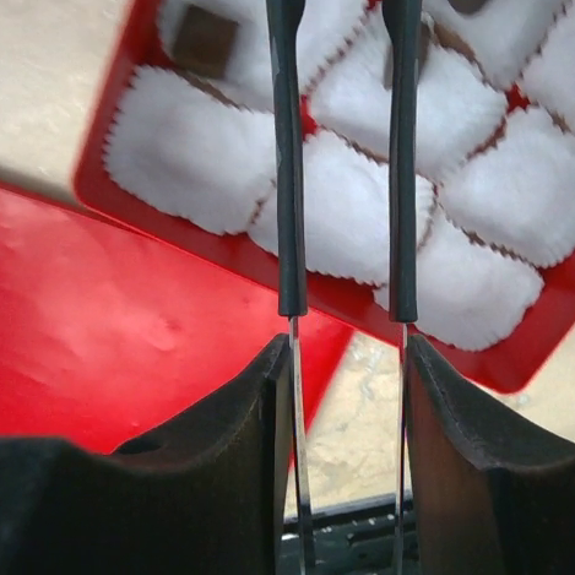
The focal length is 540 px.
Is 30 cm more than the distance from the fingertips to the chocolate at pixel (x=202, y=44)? Yep
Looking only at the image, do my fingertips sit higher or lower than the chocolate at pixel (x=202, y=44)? Lower
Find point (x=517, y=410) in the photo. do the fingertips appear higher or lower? Higher
